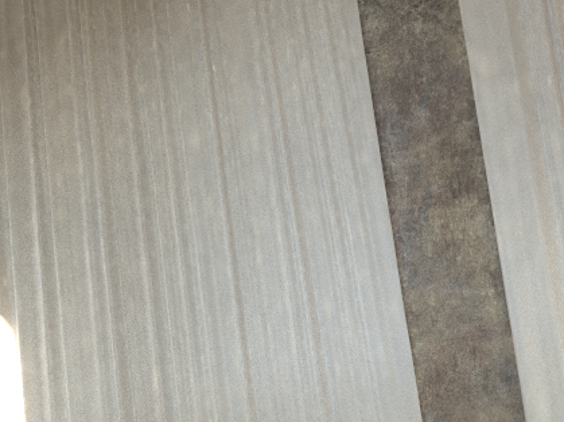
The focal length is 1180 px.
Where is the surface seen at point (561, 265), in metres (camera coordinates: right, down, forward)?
(2.37, 0.47, 10.11)

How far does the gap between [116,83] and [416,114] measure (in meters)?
3.26

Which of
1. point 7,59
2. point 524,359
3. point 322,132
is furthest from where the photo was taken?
point 7,59

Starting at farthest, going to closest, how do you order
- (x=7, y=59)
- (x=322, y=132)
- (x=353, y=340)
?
(x=7, y=59) → (x=322, y=132) → (x=353, y=340)

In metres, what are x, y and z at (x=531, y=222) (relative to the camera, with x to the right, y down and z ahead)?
(2.12, 0.11, 10.24)

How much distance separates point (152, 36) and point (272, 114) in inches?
67.9

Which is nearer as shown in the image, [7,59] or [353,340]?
[353,340]

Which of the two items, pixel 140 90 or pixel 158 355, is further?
pixel 140 90

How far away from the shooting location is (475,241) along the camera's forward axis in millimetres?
10585

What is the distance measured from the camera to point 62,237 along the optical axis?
12.2m

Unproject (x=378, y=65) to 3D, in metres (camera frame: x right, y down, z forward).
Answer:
(0.91, -1.36, 11.45)

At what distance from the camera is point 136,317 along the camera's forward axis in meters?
11.6

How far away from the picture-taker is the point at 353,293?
35.3 feet

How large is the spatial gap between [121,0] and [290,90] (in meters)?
2.31

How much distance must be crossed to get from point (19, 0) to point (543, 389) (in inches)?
284

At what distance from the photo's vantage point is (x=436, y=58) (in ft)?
36.8

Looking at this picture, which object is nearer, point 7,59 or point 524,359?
point 524,359

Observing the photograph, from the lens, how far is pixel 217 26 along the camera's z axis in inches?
477

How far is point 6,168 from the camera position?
1275 cm

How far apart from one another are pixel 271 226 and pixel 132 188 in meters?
1.64

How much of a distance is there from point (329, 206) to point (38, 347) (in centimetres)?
341

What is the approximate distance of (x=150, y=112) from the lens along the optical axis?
12.2 metres

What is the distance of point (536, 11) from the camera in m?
10.7
